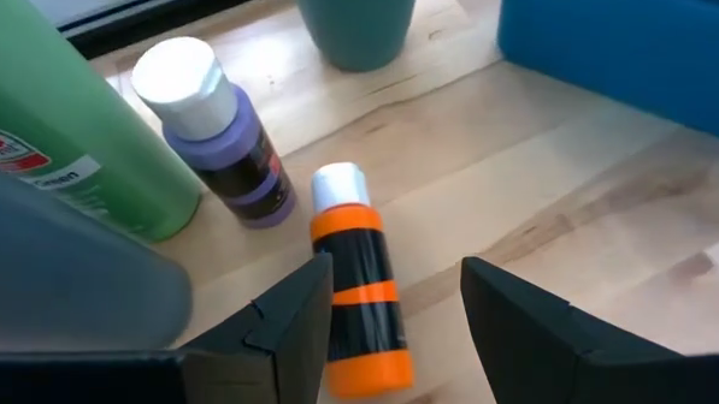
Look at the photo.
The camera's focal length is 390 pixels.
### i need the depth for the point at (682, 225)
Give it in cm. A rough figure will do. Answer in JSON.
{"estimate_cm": 19}

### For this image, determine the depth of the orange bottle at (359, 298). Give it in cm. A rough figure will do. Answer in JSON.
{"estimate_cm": 15}

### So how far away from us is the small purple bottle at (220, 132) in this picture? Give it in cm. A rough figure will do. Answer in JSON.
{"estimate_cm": 13}

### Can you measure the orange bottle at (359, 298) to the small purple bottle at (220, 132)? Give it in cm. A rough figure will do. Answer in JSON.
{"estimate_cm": 8}

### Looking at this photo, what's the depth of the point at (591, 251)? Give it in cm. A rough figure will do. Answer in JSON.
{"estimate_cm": 19}

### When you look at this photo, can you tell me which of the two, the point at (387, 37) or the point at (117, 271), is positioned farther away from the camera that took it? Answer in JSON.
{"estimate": "point at (387, 37)"}

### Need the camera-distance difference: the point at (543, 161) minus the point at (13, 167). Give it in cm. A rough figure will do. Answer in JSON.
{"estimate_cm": 8}

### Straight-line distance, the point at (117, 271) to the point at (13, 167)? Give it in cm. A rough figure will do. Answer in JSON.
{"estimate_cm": 5}

